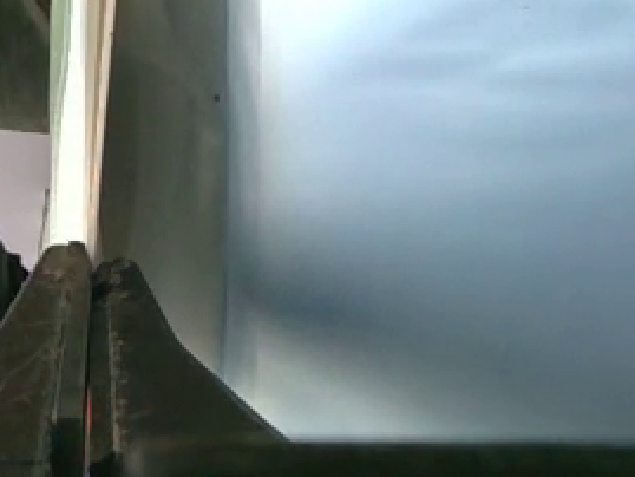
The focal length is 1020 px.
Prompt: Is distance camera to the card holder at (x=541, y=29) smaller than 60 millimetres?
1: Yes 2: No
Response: 2: No

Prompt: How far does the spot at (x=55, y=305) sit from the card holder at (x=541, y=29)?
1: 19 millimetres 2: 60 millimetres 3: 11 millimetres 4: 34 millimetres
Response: 2: 60 millimetres

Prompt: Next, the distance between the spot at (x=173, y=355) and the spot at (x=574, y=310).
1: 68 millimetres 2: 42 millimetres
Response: 2: 42 millimetres

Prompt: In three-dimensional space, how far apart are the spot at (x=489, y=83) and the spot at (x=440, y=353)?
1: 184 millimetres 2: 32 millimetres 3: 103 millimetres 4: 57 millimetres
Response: 2: 32 millimetres

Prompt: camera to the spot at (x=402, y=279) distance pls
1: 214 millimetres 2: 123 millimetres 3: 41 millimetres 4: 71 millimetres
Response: 2: 123 millimetres

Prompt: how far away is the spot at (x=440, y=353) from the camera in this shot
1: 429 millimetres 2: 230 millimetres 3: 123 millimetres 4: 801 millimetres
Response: 3: 123 millimetres

